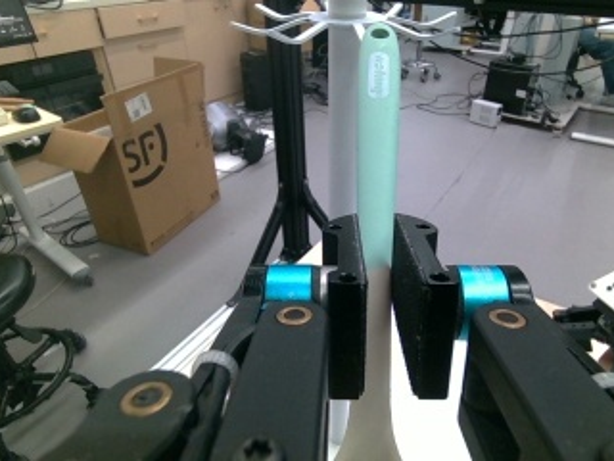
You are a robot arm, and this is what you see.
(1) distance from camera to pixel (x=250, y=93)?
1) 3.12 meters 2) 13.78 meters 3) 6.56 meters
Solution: 1) 3.12 meters
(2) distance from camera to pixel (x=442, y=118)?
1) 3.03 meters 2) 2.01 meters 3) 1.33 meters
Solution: 1) 3.03 meters
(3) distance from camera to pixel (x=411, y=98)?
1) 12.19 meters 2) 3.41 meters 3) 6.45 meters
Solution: 2) 3.41 meters
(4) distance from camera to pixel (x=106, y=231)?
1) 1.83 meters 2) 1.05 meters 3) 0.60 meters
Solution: 1) 1.83 meters
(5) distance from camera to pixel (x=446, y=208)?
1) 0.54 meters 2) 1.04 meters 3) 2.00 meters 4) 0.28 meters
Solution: 3) 2.00 meters
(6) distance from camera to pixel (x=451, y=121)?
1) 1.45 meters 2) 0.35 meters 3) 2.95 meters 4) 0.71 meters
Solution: 3) 2.95 meters
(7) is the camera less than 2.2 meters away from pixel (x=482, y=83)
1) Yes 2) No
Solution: 2) No
